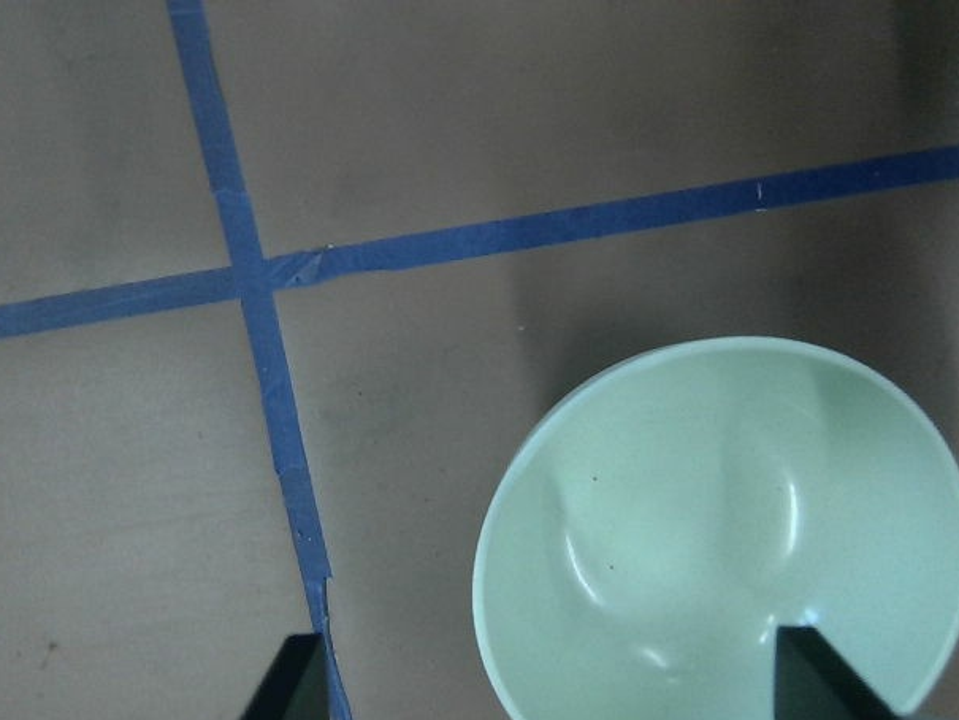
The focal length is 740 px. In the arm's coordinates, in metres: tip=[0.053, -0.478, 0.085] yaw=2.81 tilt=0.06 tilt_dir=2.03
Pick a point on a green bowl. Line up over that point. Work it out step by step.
Green bowl: pixel (726, 490)
Going straight down, the gripper lands at: (522, 543)
Error right in the image ~ 0.068 m
Error up in the image ~ 0.008 m
Image right, in the arm's axes = (cos(yaw), sin(yaw)) = (cos(2.81), sin(2.81)) = (-0.946, 0.326)
Image up, in the arm's axes = (-sin(yaw), cos(yaw)) = (-0.326, -0.946)
Move = error right * image right + error up * image up = 0.068 * (-0.946, 0.326) + 0.008 * (-0.326, -0.946) = (-0.067, 0.015) m
Target = tip + move = (0.053, -0.478) + (-0.067, 0.015) = (-0.014, -0.463) m
Length of the move = sqrt((-0.067)**2 + 0.015**2) = 0.069 m
Lined up before the move (within 0.02 m)? 0.069 >= 0.02, so no
